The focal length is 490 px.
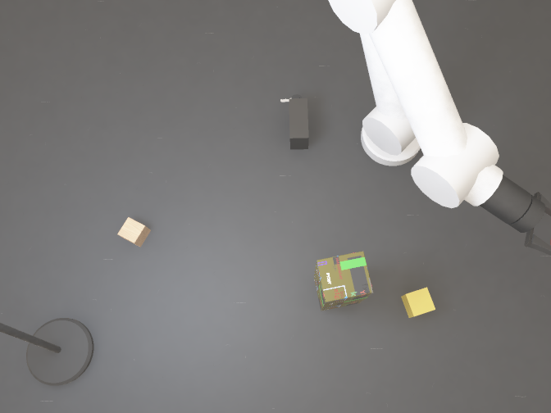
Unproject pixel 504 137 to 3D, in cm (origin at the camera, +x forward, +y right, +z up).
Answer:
(103.0, 49.9, 15.1)

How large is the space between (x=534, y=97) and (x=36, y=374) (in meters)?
1.17

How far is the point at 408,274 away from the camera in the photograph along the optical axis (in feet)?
3.14

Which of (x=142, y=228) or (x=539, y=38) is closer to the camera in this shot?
(x=142, y=228)

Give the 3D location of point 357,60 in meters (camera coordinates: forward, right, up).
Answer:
(1.100, 0.187, 0.334)

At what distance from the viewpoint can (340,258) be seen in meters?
0.79

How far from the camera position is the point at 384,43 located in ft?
2.35

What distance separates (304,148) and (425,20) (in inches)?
17.13

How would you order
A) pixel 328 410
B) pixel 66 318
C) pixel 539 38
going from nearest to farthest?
pixel 328 410, pixel 66 318, pixel 539 38

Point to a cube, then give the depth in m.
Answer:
[134, 232], 0.970 m

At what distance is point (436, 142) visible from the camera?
2.517 ft

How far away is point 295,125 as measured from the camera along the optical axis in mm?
997

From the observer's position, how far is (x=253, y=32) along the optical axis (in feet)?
3.72

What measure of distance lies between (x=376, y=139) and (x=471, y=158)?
23.6cm

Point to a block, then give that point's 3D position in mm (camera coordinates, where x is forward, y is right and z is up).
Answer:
(418, 302), at (899, 269, -181)

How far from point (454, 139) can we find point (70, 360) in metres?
0.79

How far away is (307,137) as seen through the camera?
0.99 metres

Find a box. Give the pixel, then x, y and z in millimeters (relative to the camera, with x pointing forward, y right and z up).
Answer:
(342, 280), at (777, 108, -119)

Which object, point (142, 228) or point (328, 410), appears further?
point (142, 228)

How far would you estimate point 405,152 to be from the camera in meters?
0.99
